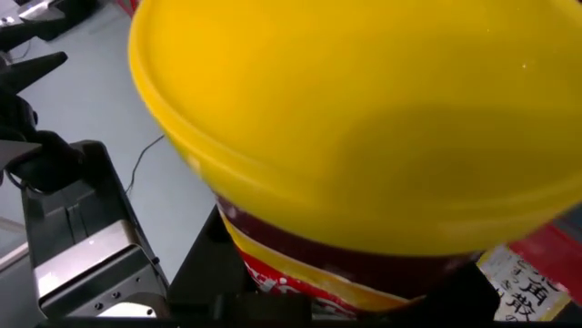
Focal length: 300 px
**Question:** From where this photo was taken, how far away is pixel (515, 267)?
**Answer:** 0.523 meters

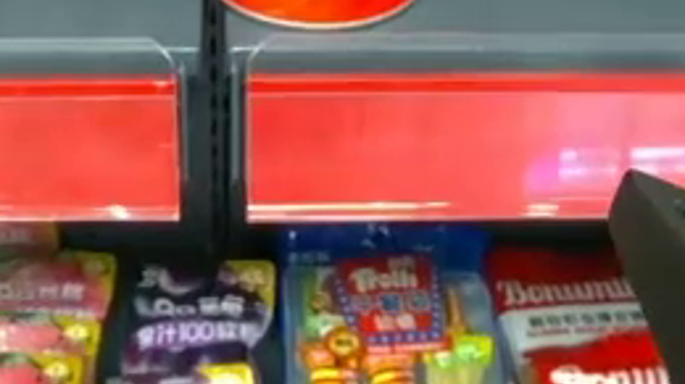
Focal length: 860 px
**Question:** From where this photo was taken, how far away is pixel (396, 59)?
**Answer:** 0.228 meters

